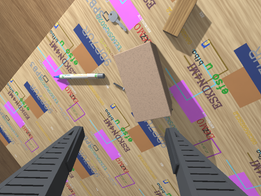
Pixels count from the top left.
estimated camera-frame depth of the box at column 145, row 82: 23.3 cm
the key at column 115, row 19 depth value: 28.9 cm
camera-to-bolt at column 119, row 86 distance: 32.3 cm
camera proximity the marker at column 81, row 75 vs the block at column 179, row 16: the block
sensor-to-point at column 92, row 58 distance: 33.0 cm
